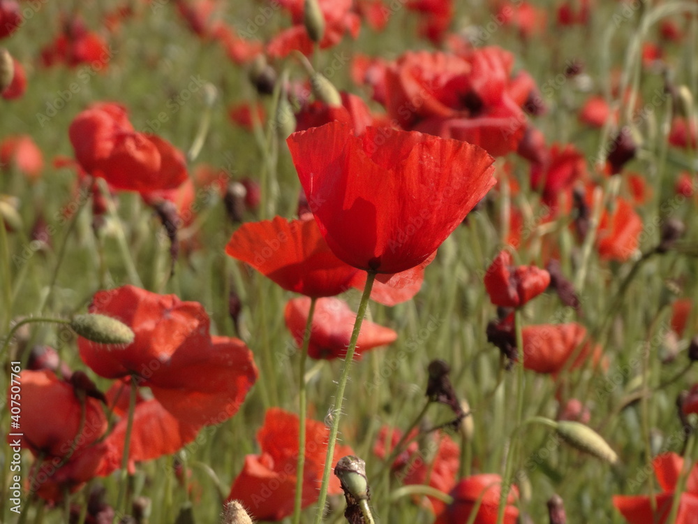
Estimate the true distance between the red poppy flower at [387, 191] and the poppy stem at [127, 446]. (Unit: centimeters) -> 13.3 centimeters or so.
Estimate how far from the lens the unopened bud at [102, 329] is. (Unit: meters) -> Approximately 0.406 meters.
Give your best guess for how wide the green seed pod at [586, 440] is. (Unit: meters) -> Close to 0.008 meters.
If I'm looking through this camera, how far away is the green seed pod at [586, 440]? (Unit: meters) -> The depth is 0.437 meters.
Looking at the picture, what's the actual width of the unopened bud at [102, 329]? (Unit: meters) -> The unopened bud at [102, 329]: about 0.009 meters.
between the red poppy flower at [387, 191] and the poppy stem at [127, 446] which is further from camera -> That would be the poppy stem.
